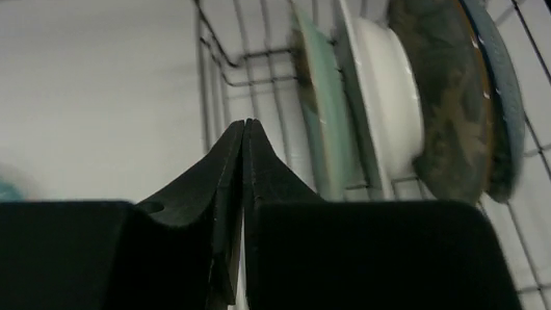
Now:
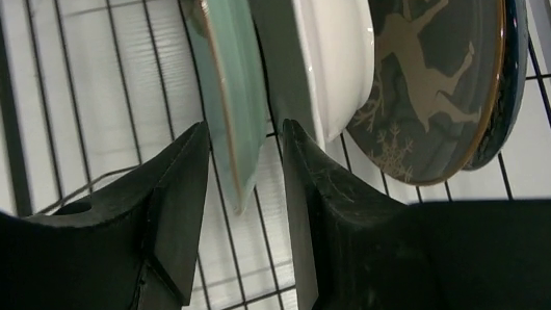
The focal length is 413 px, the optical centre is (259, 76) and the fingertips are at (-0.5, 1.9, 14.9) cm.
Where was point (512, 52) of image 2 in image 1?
[498, 108]
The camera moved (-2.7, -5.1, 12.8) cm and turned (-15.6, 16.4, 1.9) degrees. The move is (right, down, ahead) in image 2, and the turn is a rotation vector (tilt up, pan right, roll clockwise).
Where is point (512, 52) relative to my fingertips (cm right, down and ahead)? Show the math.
Same point in image 1: (498, 108)
Lens distortion: small
With the camera's turn undone = (498, 108) rotated by (15.6, -16.4, -1.9) degrees = (361, -9)
Disparity in x = 361 - 512 = -151 px
Pixels from centre = 361 - 259 = 102 px
Depth = (focal length · move right - pixels from centre · move ahead) / disparity = (413 · (-2.7) - 102 · 12.8) / (-151) = (-1115.1 - 1305.6) / (-151) = -2420.7 / (-151) = 16.0 cm
Right of the camera ≈ 9.9 cm
Down from the camera ≈ -1.0 cm
Offset = (right, down, depth) - fingertips = (9.9, -1.0, 16.0) - (-0.5, 1.9, 14.9) = (10.4, -2.9, 1.1) cm
Is that point where the fingertips would close? no
